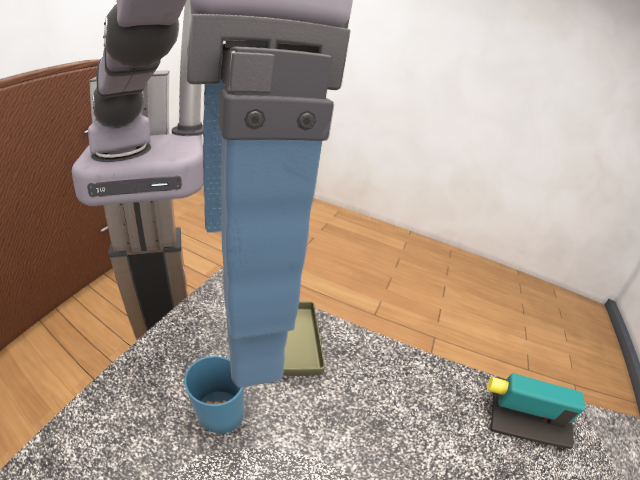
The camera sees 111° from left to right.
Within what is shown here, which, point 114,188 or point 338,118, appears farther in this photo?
point 338,118

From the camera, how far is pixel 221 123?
0.076m

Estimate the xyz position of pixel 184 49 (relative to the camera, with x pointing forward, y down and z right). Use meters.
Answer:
(0.595, -0.413, -0.294)

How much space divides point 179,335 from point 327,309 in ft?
4.167

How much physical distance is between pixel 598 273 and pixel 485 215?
120.0 centimetres

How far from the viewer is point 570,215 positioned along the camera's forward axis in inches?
81.21

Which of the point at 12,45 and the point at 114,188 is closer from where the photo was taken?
the point at 114,188

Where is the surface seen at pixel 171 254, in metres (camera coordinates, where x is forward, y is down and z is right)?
(0.875, 0.041, -0.421)

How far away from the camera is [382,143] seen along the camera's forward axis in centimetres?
248.9

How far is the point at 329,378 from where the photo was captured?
23.15 inches

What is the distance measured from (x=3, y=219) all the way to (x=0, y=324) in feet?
1.800

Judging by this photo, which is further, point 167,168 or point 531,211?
point 531,211

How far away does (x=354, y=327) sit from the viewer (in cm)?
70.9

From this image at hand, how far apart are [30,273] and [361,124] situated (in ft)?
8.017

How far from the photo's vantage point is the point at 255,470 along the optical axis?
1.366 ft

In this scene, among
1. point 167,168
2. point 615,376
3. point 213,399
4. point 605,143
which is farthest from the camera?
point 605,143

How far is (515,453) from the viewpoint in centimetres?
46.0

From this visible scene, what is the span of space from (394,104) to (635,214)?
217.0cm

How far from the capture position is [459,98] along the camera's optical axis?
82.00 inches

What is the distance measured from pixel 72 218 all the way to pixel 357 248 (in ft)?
6.114

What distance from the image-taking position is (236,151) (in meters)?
0.078

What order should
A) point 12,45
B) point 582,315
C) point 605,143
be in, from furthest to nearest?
point 582,315, point 605,143, point 12,45

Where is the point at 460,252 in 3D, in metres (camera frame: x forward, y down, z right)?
(2.553, 0.103, 1.152)
